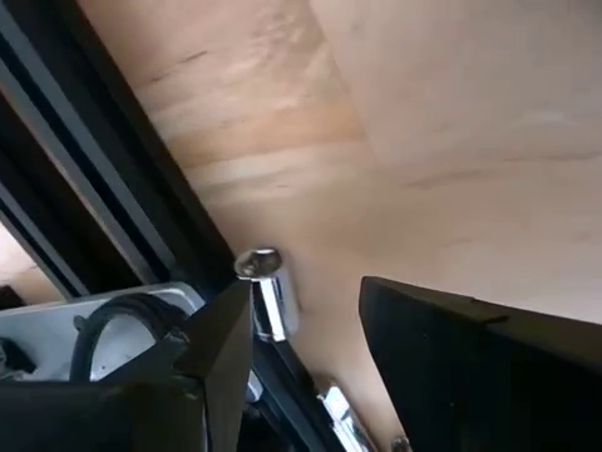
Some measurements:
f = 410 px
1. Taking pixel x=200, y=345 as the closer one, how much farther is pixel x=200, y=160? A rough figure will do. Tell me briefly.
2 inches, approximately.
2. How far back from the lens is the black metal frame rail at x=119, y=188? A rough figure will do. Tell me briefly.
The depth is 4 inches.
3. Tell me: pixel x=420, y=350 or the small shiny silver cylinder at x=269, y=295, which is nearer the camera? Tell me briefly.
Pixel x=420, y=350 is nearer the lens.
